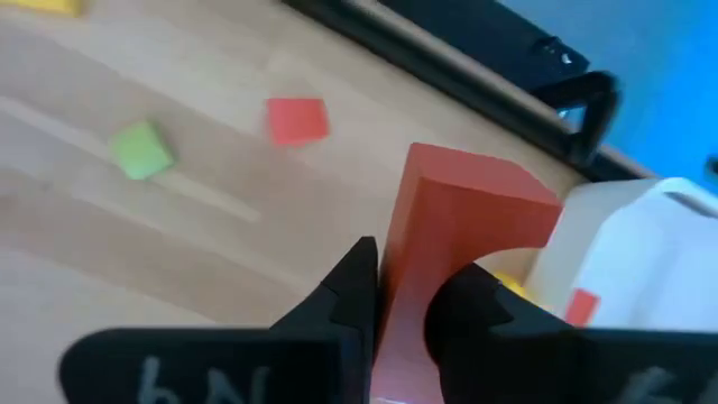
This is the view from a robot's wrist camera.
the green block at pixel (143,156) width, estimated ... 3.5 cm
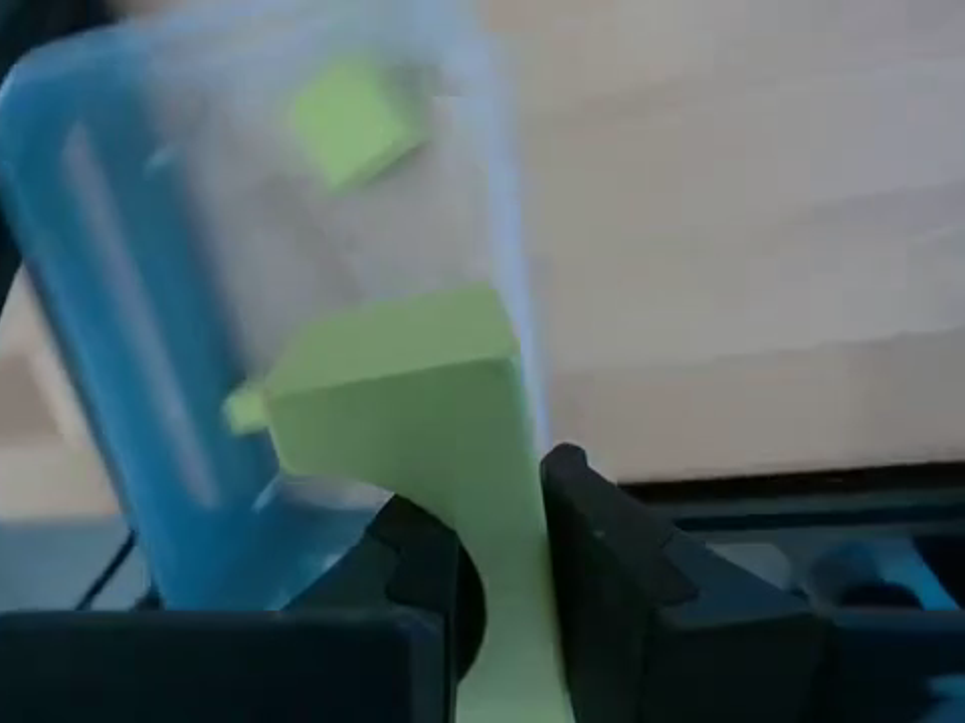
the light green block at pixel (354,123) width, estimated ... 4.2 cm
